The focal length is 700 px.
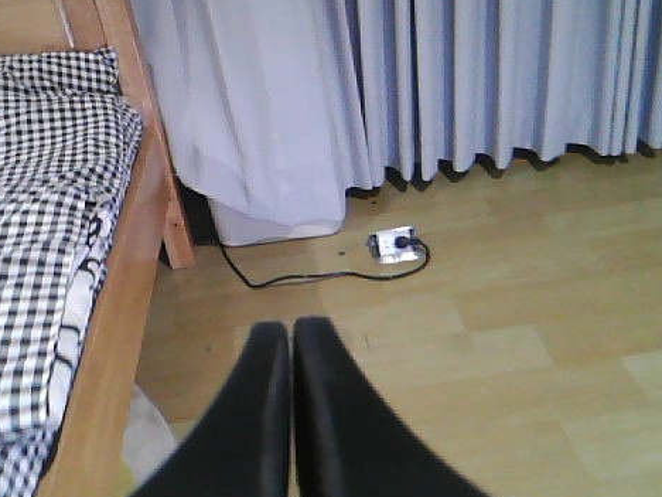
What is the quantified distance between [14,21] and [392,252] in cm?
99.8

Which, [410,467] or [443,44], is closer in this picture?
[410,467]

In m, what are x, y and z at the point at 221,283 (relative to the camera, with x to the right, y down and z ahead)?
(-0.269, 0.087, 1.720)

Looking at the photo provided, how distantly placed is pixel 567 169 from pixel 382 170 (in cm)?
51.6

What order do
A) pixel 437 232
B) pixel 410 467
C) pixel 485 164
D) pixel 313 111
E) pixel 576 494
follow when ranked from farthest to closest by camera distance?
pixel 485 164
pixel 437 232
pixel 313 111
pixel 576 494
pixel 410 467

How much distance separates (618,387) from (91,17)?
1258 millimetres

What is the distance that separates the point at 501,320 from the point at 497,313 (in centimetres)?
2.3

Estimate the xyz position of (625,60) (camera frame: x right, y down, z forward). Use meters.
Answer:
(0.747, -0.480, 1.816)

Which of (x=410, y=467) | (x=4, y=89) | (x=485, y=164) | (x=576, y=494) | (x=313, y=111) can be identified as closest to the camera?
(x=410, y=467)

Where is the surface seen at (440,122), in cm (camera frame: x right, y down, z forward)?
(29.4, -33.8, 188.5)

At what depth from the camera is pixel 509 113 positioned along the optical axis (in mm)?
1889

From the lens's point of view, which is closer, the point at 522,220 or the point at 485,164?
the point at 522,220

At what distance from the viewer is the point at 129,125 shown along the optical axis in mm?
1392

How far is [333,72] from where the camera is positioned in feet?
5.65

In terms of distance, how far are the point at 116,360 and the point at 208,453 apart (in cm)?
102.7

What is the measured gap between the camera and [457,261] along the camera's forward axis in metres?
1.70

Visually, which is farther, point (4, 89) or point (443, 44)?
point (443, 44)

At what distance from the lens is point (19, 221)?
0.92m

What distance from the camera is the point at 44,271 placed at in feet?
2.79

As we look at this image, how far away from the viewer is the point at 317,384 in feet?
0.31

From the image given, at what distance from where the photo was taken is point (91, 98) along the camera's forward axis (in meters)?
1.34

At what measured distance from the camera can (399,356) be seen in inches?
57.46

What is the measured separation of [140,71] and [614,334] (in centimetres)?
111.8
